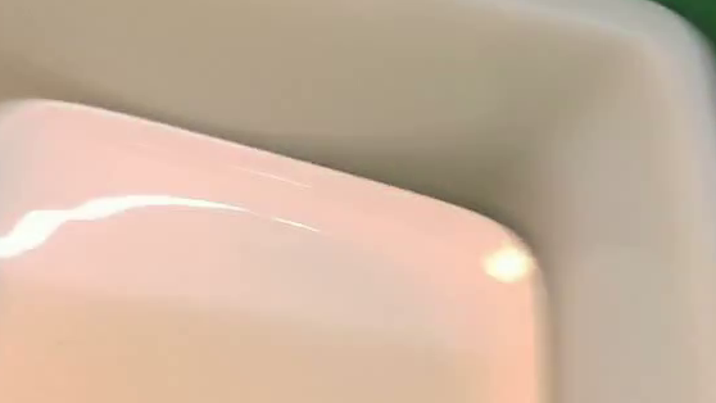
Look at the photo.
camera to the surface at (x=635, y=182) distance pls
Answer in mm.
~408 mm
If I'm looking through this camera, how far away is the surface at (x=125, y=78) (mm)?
~435 mm
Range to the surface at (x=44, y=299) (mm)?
~409 mm
